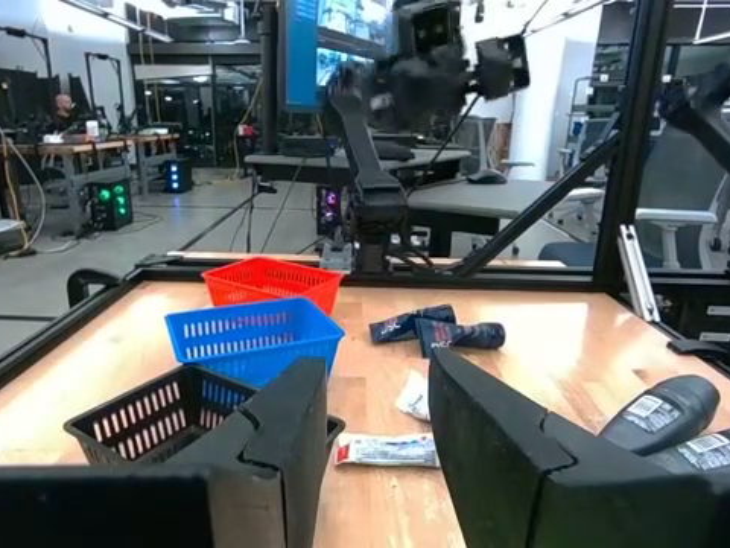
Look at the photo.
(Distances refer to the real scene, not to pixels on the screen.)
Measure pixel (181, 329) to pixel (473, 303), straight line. about 16.2 inches
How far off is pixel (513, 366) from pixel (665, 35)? about 19.3 inches
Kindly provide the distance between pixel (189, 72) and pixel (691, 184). about 170.9 inches
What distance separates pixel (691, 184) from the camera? about 70.4 inches
